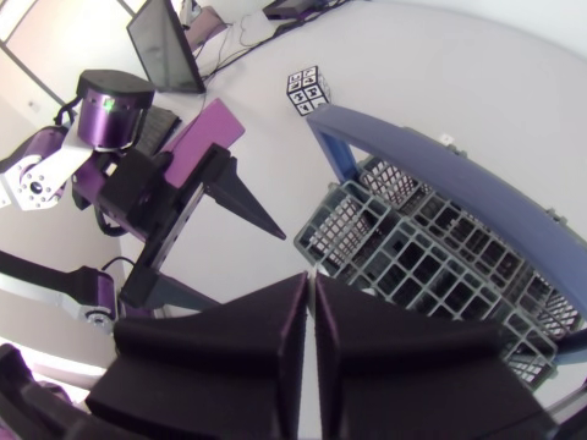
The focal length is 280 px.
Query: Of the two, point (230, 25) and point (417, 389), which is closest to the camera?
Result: Point (417, 389)
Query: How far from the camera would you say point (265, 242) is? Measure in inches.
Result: 16.0 inches
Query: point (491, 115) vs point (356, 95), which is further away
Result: Point (356, 95)
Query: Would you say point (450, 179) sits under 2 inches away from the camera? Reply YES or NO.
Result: NO
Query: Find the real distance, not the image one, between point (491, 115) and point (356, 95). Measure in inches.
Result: 9.3 inches
